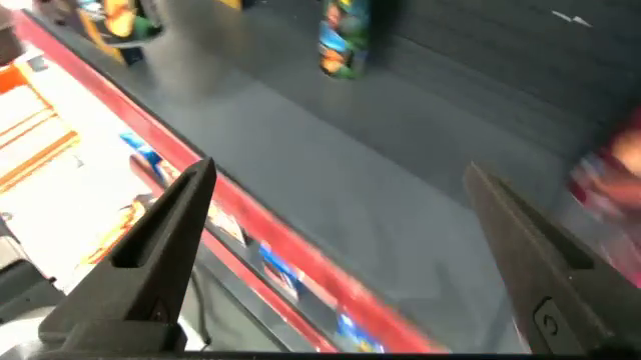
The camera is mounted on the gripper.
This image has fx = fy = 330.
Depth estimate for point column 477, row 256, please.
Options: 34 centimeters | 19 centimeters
34 centimeters
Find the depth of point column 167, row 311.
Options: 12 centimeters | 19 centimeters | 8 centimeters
8 centimeters
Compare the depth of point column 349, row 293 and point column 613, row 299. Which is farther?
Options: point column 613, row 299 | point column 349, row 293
point column 349, row 293
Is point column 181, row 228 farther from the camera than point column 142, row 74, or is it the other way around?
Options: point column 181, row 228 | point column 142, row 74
point column 142, row 74
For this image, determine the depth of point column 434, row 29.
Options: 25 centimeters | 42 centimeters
42 centimeters
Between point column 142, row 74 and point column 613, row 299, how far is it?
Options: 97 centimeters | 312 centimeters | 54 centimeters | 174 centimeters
54 centimeters
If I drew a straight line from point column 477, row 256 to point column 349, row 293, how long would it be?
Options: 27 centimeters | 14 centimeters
14 centimeters
